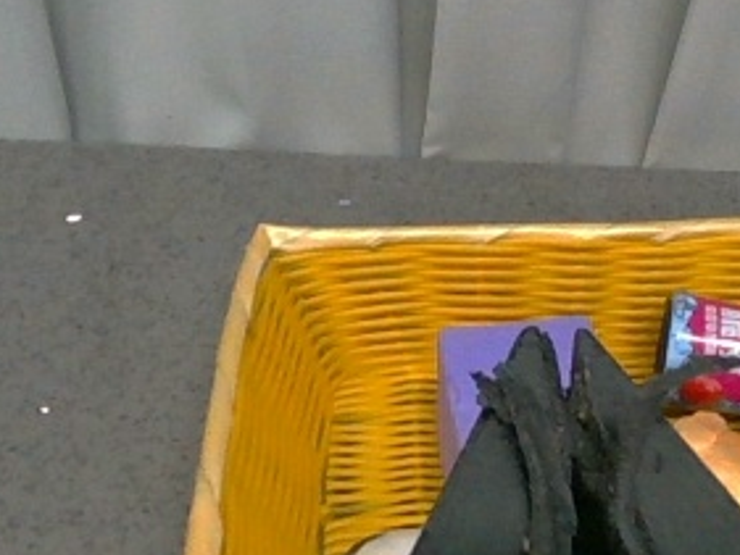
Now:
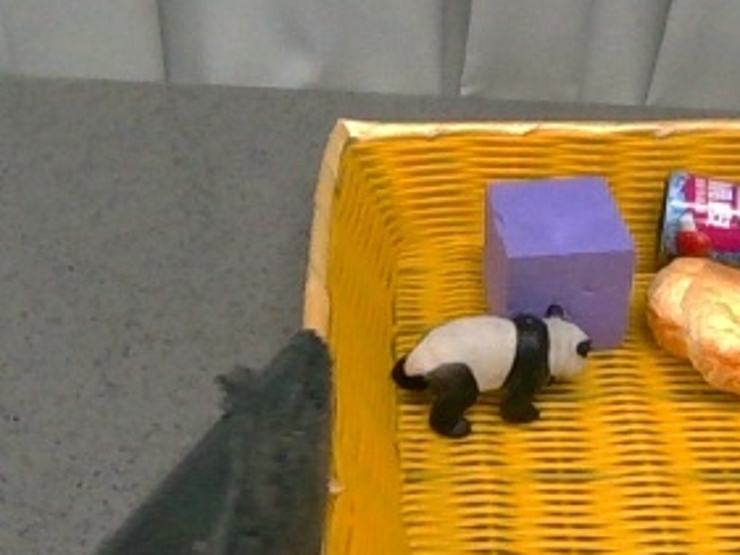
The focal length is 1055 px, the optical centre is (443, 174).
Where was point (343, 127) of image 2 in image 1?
[265, 235]
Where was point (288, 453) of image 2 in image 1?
on the gripper
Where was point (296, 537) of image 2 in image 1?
on the gripper
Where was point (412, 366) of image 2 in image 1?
out of view
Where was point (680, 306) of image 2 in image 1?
hidden
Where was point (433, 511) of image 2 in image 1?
out of view
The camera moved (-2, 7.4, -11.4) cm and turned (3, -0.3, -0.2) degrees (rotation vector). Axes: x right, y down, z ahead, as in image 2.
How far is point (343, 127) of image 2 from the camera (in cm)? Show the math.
Same point in image 1: (265, 235)
Lens distortion: small
Corrected for the turn = (265, 235) rotated by (-3, 0.3, 0.2) degrees = (270, 290)
Parallax in y = 290 - 127 = 163 px
Pixels from centre = 290 - 174 = 116 px
Depth = (focal length · move down - pixels from centre · move ahead) / parallax = (1055 · 7.4 - 116 · (-11.4)) / 163 = (7807 - (-1322.4)) / 163 = 9129.4 / 163 = 56.0 cm
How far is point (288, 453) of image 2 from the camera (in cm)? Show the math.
Same point in image 1: it moves with the camera, so can't triangulate
Depth ≈ 8.0 cm
